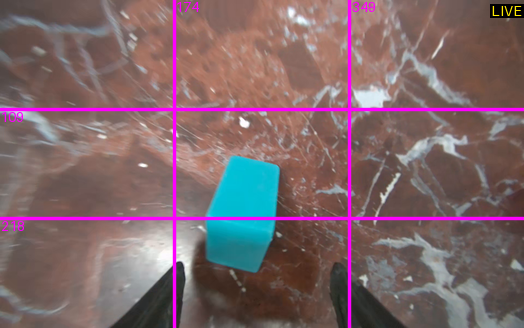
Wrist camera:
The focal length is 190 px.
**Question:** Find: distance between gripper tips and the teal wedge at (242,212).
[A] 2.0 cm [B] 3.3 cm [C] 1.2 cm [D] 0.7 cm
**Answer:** B

